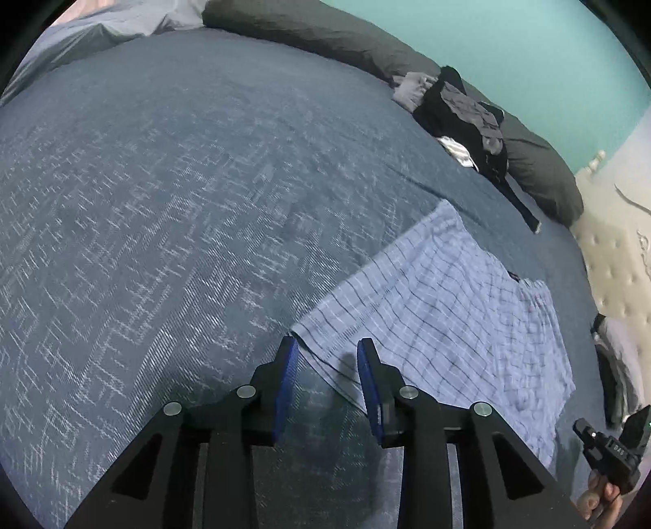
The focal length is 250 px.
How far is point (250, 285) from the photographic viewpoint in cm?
14.0

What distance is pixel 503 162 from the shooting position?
0.578 m

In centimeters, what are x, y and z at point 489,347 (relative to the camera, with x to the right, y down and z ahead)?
(15.3, 6.6, 19.5)

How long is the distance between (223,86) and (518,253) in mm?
558

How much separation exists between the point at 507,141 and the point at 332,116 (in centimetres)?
80.0

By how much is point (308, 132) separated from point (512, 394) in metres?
0.357

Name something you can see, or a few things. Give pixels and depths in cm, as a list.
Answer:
- blue woven bedspread [163,204]: 13.4 cm

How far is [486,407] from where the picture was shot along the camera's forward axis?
0.204 ft

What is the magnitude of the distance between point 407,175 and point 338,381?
10.40 inches

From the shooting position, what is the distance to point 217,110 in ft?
0.691

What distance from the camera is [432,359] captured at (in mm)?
167

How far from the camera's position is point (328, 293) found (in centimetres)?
16.1

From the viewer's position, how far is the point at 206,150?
0.564 feet

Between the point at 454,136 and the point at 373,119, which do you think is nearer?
the point at 373,119

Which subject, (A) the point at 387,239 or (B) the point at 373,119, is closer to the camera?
(A) the point at 387,239

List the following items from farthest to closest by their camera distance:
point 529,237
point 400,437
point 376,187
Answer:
point 529,237 > point 376,187 > point 400,437

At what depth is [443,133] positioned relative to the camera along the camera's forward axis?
1.617ft

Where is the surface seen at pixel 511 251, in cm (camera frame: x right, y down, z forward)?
(32.1, -4.5, 35.2)
